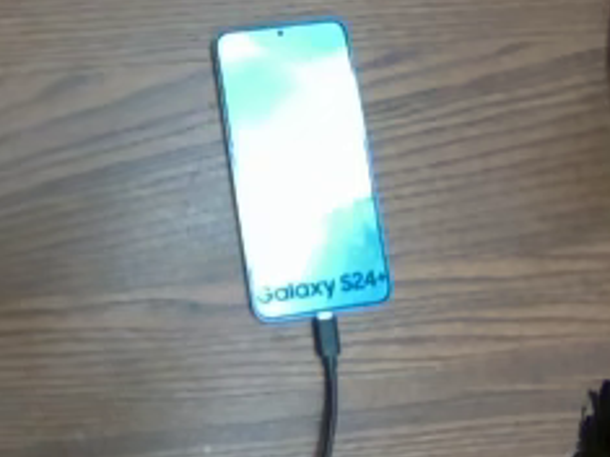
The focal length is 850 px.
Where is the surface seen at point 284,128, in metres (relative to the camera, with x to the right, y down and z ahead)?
(-0.012, -0.055, 0.459)

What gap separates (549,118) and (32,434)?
0.33 metres

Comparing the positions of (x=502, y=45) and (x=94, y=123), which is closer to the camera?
(x=94, y=123)

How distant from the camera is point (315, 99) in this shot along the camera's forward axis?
46.3 centimetres

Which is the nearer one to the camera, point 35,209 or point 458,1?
point 35,209

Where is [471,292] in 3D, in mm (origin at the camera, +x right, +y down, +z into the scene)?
(89, 34, 485)

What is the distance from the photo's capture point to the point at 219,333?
1.487ft

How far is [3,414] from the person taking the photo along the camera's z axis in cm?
42.7

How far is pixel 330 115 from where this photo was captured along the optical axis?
1.525ft

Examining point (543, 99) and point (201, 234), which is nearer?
point (201, 234)

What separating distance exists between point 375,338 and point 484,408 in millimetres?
70

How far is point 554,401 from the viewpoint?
0.49 meters

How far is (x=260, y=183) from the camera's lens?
45.5cm

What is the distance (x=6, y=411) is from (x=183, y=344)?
97 mm

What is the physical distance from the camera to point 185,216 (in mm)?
453

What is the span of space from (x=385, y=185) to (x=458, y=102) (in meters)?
0.07

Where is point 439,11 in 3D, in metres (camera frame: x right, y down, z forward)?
(0.077, -0.126, 0.492)

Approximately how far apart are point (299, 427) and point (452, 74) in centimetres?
21.4

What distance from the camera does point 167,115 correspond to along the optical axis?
0.45 meters

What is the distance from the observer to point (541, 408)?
1.605 feet

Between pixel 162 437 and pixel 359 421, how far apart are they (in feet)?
0.34
